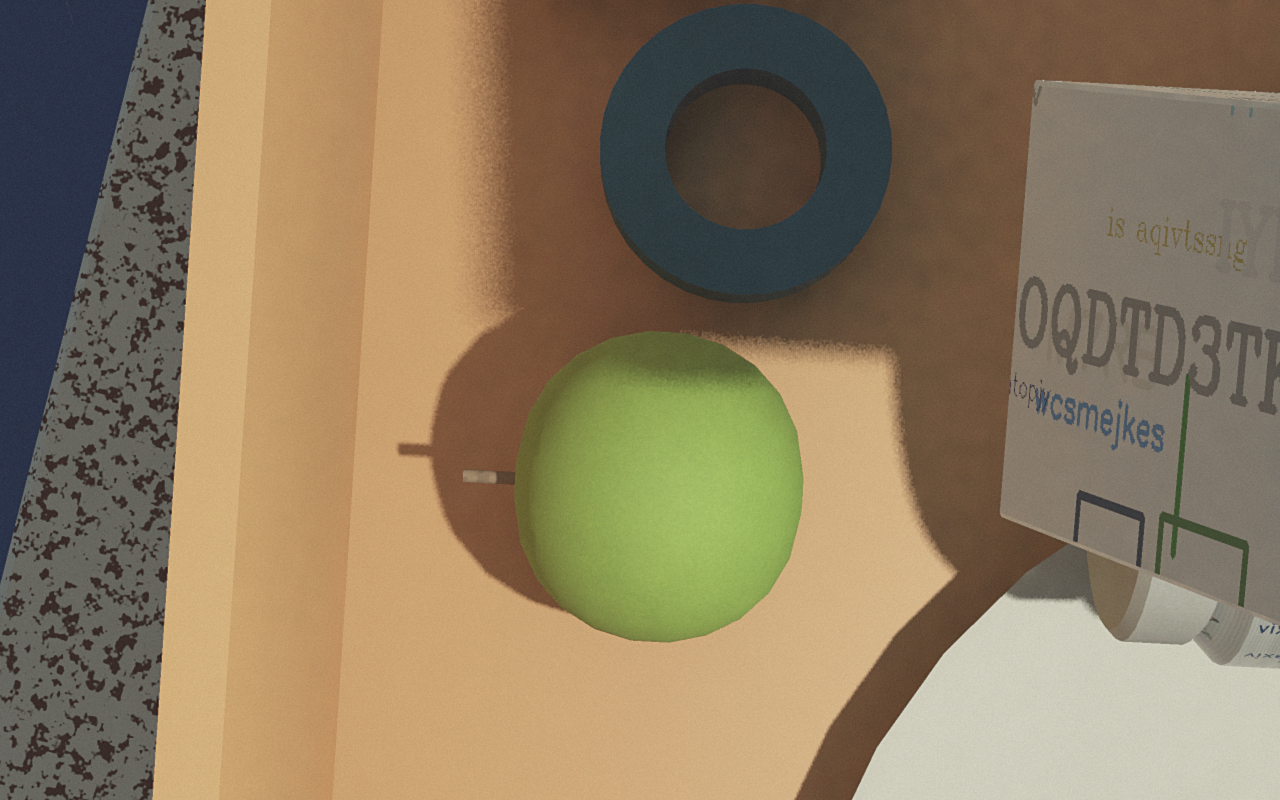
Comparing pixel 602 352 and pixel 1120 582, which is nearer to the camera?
pixel 1120 582

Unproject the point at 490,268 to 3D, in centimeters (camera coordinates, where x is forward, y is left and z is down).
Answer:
(59.1, 3.0, -2.7)

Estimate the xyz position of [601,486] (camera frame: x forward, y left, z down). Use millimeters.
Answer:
(530, 7, 16)

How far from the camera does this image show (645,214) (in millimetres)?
572

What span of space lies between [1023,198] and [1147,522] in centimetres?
21.5

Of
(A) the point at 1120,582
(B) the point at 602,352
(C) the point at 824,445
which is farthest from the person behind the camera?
(C) the point at 824,445

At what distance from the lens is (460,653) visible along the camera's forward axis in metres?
0.586

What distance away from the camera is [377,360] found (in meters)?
0.590

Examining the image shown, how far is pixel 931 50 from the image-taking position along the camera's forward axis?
0.593 m

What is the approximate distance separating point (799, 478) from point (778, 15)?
0.309 feet

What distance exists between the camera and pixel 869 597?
0.587m

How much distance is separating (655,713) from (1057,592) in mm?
85

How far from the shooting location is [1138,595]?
501mm

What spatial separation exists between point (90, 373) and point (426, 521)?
0.247 ft

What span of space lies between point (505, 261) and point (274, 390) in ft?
0.465

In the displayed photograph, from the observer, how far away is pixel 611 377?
539 millimetres

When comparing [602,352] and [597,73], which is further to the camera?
[597,73]

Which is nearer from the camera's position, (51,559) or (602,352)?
(602,352)

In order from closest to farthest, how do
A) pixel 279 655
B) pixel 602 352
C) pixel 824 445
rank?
pixel 279 655 → pixel 602 352 → pixel 824 445

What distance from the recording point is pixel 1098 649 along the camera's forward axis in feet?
1.876

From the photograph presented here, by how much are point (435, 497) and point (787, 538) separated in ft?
0.266

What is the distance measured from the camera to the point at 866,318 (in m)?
0.590

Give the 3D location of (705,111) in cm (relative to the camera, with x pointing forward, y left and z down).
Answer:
(59.3, -1.3, -5.9)
